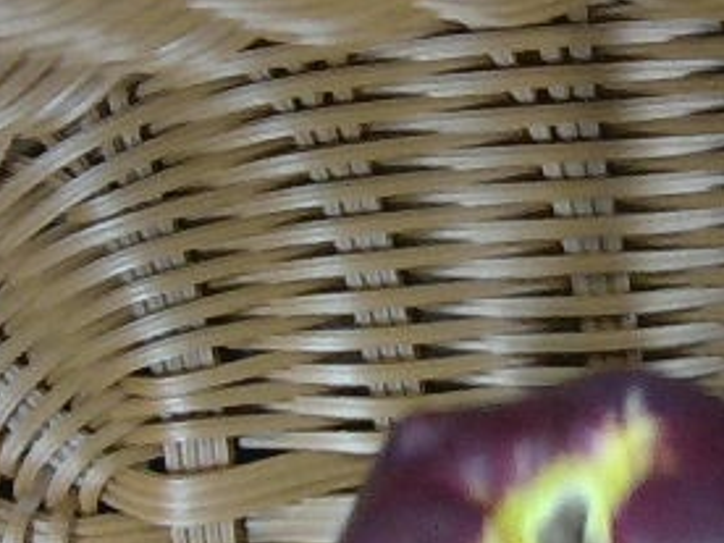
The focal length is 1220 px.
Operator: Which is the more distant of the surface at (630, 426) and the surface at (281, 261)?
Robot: I think the surface at (281, 261).
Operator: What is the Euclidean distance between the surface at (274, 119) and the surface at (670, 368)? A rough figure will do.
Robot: Approximately 7 centimeters.
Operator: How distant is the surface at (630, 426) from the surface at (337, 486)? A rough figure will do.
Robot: That's roughly 6 centimeters.
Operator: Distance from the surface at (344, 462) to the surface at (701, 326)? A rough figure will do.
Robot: It's about 6 centimeters.
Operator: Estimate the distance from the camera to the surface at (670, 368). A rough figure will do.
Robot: Somewhere near 18 centimeters.
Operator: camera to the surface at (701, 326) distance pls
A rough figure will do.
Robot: Maybe 18 centimeters.
